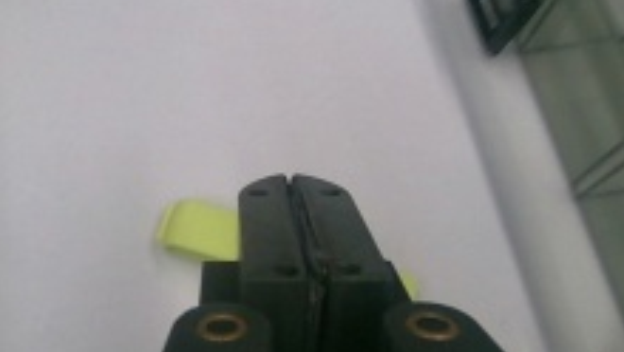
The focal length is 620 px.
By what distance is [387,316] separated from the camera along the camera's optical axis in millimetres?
73

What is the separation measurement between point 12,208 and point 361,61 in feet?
0.364

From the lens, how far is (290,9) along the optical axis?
19.8cm

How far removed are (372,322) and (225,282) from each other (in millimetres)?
21

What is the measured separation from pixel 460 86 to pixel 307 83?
0.046 m

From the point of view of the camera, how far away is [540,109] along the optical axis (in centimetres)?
19.1

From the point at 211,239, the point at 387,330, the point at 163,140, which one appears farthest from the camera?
the point at 163,140

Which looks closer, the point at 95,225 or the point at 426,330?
the point at 426,330

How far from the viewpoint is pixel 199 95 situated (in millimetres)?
182

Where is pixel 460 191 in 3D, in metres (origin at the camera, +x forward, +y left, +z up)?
(0.178, -0.041, -0.004)

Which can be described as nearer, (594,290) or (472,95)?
(594,290)

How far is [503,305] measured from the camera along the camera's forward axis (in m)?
0.167

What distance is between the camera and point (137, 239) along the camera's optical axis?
0.533 feet

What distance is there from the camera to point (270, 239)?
0.278 feet

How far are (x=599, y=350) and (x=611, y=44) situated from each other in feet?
0.248

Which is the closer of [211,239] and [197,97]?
[211,239]

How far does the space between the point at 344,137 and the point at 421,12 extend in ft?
0.170

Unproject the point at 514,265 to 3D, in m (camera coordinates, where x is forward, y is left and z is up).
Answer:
(0.171, -0.053, -0.024)

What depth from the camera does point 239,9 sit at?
196mm

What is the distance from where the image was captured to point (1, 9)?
7.39 inches

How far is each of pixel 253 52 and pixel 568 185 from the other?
0.098m

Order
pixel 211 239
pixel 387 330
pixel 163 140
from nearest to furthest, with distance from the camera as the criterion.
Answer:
pixel 387 330, pixel 211 239, pixel 163 140

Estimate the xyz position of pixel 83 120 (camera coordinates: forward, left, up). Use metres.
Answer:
(0.175, 0.067, 0.016)
